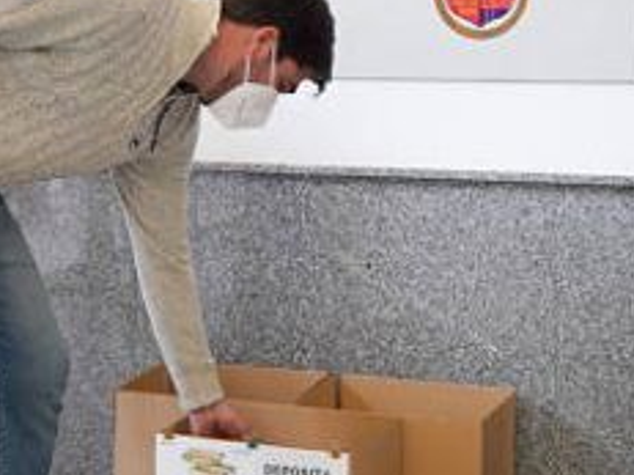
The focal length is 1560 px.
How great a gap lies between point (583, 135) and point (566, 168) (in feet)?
0.20

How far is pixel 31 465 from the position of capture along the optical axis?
2164 mm

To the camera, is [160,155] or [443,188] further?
[443,188]

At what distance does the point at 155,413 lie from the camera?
8.23 ft

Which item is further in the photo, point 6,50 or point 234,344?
point 234,344

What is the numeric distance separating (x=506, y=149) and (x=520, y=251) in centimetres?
17

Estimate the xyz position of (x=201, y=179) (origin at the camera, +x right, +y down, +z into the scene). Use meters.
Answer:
(-0.21, -0.10, 2.81)

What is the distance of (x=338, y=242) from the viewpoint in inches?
108

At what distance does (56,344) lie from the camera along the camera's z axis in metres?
2.15

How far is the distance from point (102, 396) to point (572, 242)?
0.91 metres

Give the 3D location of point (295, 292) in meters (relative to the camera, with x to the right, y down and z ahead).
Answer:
(-0.04, 0.10, 2.78)

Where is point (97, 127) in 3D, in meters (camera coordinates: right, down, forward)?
(-0.27, -0.14, 1.94)

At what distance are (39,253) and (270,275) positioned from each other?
1.50 ft

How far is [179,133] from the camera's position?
2.12m

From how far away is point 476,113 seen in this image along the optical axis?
2647 mm

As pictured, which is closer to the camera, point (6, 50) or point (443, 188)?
point (6, 50)

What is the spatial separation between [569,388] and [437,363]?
0.23 metres

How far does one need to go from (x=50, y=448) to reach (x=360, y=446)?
1.47 feet

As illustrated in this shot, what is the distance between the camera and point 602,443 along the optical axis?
2651 mm

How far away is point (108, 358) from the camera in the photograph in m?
2.88

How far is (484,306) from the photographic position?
2.68 m
